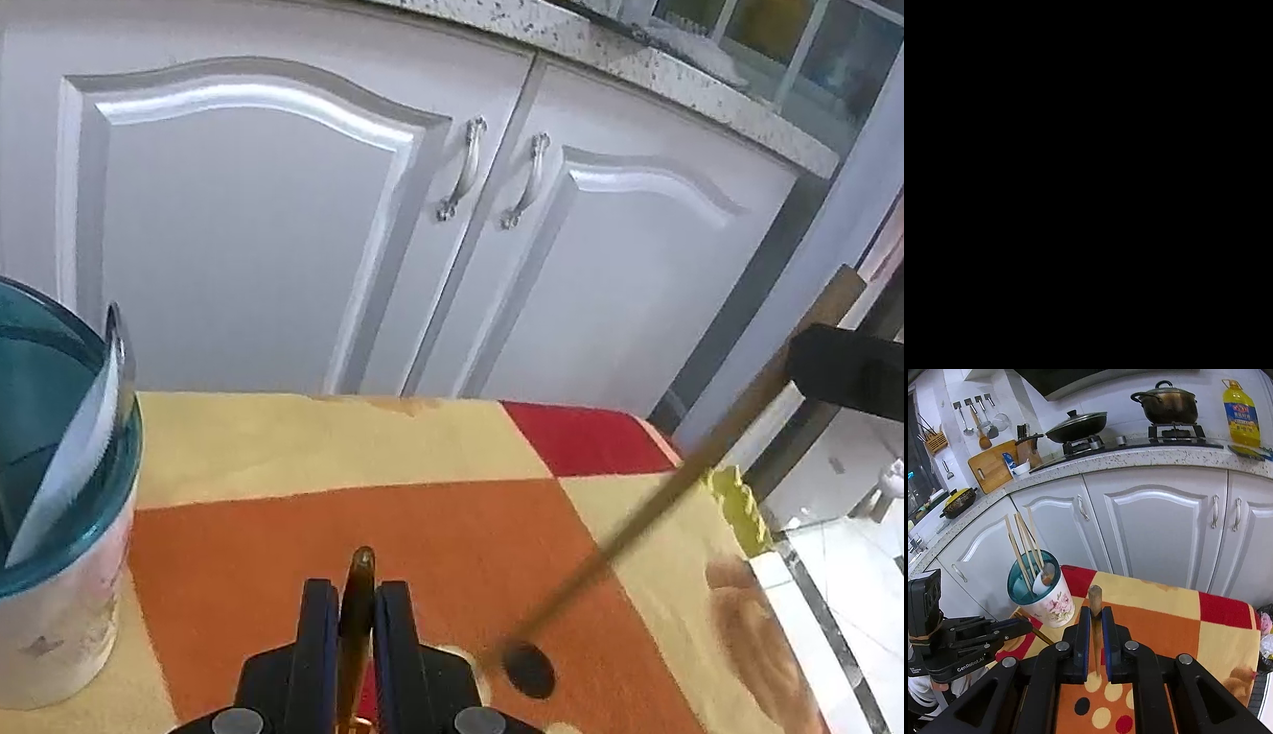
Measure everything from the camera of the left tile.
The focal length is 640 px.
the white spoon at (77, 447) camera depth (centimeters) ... 15.8
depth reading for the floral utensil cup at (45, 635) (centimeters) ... 15.1
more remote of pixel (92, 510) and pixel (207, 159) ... pixel (207, 159)
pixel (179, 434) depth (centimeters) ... 33.1
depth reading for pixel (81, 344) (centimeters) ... 19.4
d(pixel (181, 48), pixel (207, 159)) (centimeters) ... 10.1
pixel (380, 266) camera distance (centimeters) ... 62.8
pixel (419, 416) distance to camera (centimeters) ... 41.0
